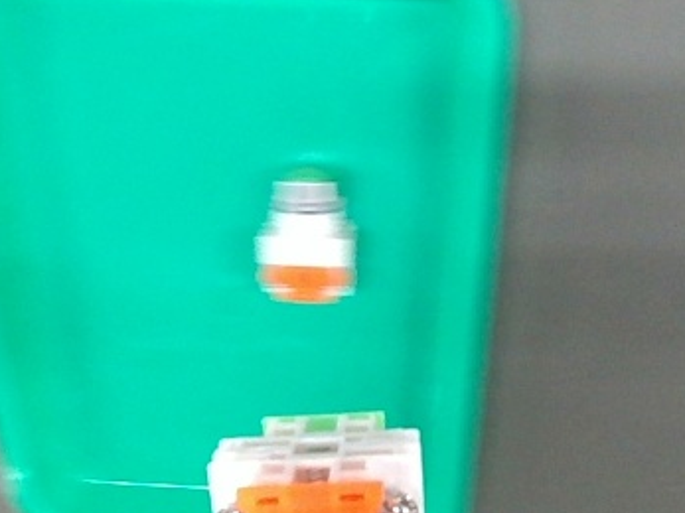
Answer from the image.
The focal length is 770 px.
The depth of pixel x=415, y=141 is 38 cm.
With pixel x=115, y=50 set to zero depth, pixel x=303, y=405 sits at 6 cm.
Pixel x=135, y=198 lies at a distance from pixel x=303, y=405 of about 15 cm.
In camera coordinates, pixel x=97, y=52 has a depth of 38 cm.
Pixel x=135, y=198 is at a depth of 40 cm.
